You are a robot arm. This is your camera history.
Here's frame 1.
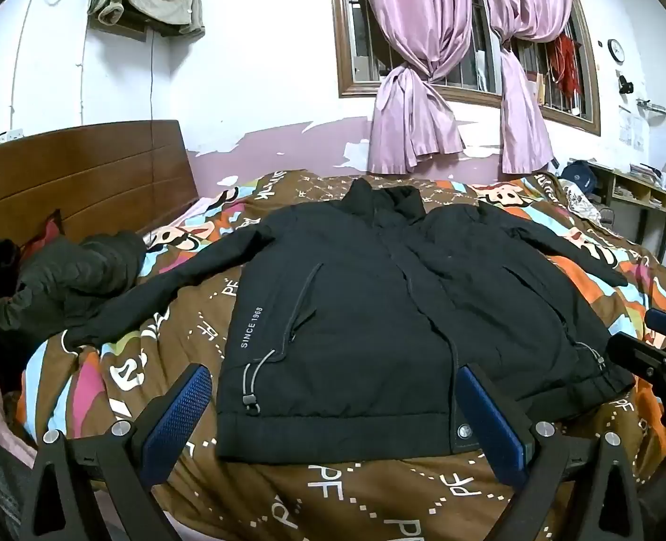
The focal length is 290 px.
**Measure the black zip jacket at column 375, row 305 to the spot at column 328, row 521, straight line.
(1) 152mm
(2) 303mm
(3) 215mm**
3

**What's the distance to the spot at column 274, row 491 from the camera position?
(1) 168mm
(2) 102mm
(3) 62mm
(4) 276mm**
1

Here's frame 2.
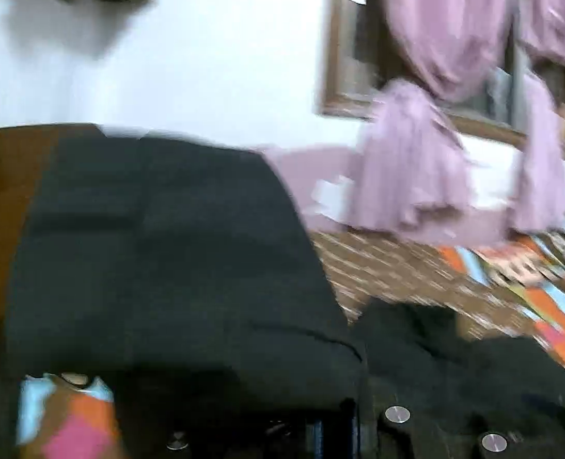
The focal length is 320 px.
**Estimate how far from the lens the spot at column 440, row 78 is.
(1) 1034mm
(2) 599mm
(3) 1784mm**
1

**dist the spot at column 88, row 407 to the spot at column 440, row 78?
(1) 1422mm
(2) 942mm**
1

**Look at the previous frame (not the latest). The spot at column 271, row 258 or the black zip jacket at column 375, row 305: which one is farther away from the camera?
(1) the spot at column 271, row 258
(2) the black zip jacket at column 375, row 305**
1

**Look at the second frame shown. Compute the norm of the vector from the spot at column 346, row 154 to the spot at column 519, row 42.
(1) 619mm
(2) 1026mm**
2

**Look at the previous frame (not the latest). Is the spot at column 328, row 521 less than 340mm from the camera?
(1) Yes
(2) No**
1

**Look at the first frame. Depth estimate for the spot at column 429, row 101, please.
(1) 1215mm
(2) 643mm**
1

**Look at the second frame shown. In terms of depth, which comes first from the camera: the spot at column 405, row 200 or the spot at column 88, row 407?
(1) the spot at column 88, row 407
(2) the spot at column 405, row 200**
1

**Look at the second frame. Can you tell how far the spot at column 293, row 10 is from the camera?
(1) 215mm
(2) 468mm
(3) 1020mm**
3

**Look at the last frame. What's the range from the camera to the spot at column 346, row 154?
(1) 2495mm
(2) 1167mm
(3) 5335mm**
2

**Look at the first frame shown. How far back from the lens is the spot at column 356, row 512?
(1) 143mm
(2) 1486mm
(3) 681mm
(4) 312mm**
1

